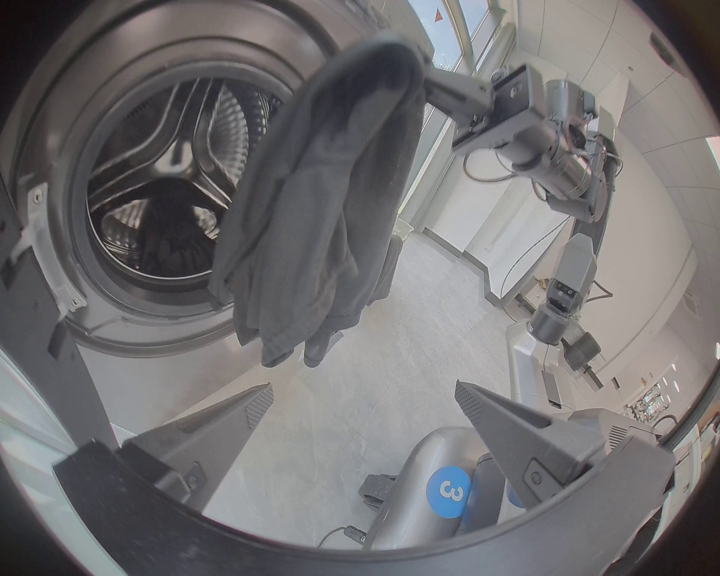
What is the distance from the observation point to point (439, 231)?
2227mm

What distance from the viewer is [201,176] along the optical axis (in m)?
0.328

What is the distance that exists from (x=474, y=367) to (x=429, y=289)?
2.004 ft

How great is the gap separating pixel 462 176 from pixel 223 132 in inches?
89.04

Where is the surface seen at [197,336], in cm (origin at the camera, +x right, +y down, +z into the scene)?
(-26.2, 7.9, 25.2)

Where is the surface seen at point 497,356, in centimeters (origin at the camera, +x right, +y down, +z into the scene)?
(89.6, 44.6, 106.8)

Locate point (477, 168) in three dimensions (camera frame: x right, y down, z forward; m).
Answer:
(1.273, -1.292, 1.715)

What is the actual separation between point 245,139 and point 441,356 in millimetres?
1084

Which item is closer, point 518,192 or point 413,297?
point 413,297

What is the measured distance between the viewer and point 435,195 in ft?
6.669

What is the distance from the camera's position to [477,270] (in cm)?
230.8

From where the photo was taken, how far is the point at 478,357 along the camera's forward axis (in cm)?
97.2

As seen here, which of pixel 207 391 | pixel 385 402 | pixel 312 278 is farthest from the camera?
pixel 385 402

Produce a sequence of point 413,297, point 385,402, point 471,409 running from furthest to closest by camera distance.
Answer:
point 413,297, point 385,402, point 471,409

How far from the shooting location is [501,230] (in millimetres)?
2020

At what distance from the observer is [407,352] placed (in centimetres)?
79.9

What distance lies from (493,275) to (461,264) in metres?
0.437

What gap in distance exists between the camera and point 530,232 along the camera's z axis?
1825 millimetres

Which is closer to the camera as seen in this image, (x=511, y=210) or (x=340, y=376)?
(x=340, y=376)

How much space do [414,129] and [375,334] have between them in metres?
0.761

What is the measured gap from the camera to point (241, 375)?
0.457 m

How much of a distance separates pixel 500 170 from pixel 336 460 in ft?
8.611

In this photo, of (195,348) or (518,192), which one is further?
(518,192)
